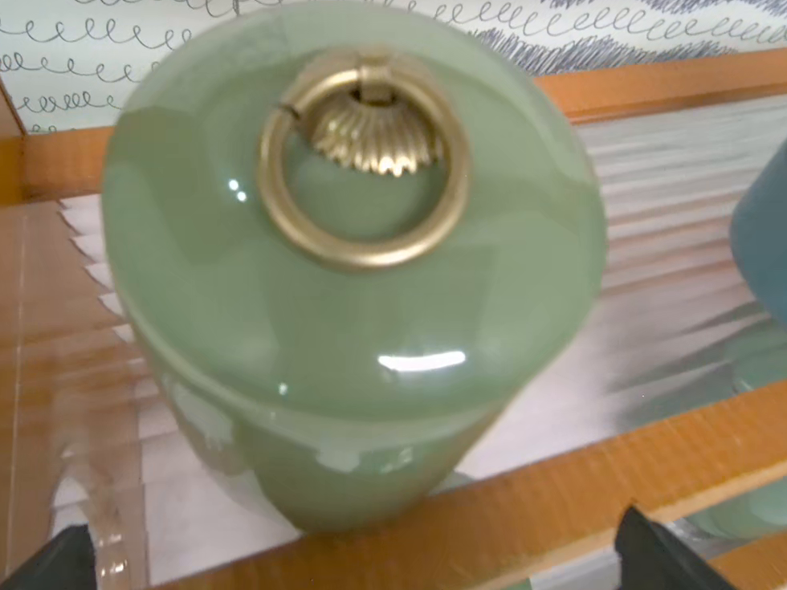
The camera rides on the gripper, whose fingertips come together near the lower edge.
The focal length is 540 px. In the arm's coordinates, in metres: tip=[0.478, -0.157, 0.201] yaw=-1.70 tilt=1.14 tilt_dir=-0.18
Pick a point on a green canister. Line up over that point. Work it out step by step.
Green canister: at (358, 221)
Where the gripper would land: (349, 579)
Error right in the image: about -0.008 m
Error up in the image: about 0.019 m
Image right, in the arm's axes = (cos(yaw), sin(yaw)) = (cos(-1.70), sin(-1.70)) = (-0.129, -0.992)
Image up, in the arm's axes = (-sin(yaw), cos(yaw)) = (0.992, -0.129)
Move = error right * image right + error up * image up = -0.008 * (-0.129, -0.992) + 0.019 * (0.992, -0.129) = (0.020, 0.005) m
New position = tip + move = (0.478, -0.157) + (0.020, 0.005) = (0.498, -0.152) m
Distance to move = sqrt(0.020^2 + 0.005^2) = 0.021 m
Lined up before moving (within 0.02 m)? 0.021 >= 0.02, so no
